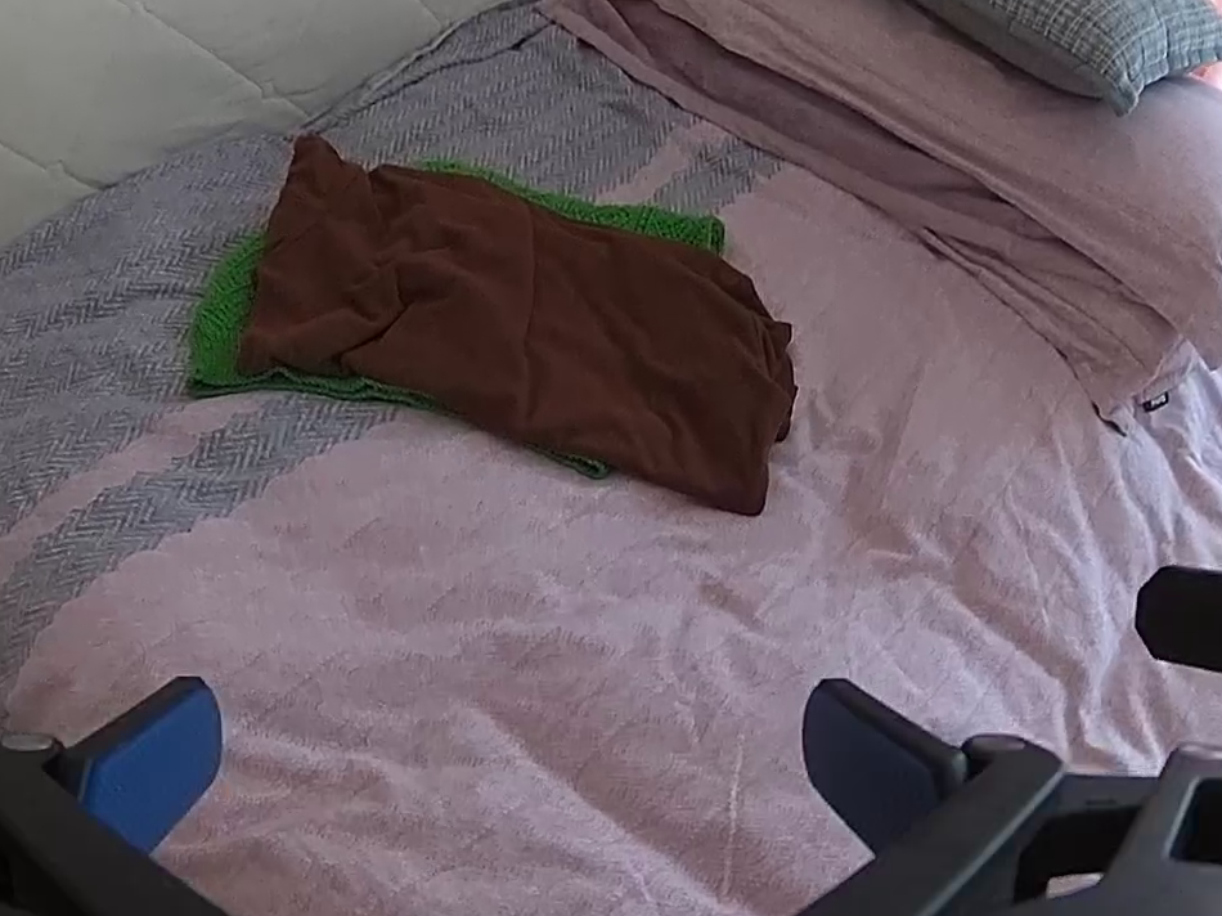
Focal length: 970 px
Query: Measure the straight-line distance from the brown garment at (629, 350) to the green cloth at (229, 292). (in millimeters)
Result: 305 millimeters
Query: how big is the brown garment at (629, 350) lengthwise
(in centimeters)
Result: 40.5 centimeters
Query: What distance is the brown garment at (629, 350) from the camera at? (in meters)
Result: 0.671 meters
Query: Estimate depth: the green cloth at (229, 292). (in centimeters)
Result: 70.8 centimeters
